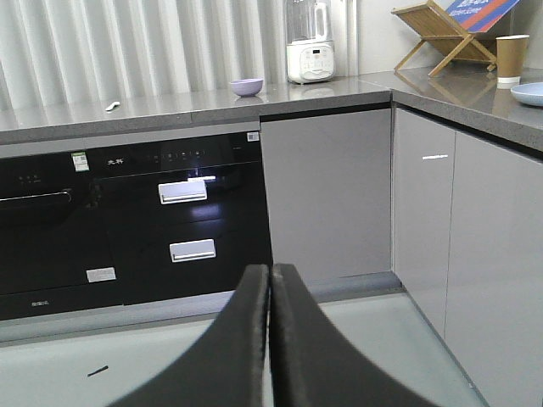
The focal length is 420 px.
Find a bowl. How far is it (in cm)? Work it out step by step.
Location: (247, 85)
Endpoints: (232, 89), (262, 87)
Size in pixels = sqrt((262 - 232)^2 + (89 - 87)^2) = 30 px
Actual size: about 11.6 cm
Distance = focal length * actual size / size in pixels = 420 * 11.6 / 30 = 162.4 cm
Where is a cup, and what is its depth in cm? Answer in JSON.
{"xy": [511, 58], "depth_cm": 118.1}
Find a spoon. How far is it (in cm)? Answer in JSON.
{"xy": [111, 105], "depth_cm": 169.4}
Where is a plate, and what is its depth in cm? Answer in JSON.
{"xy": [528, 94], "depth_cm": 92.3}
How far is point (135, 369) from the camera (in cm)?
147.6
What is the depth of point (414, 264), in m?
1.448
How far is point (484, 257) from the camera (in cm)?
99.2
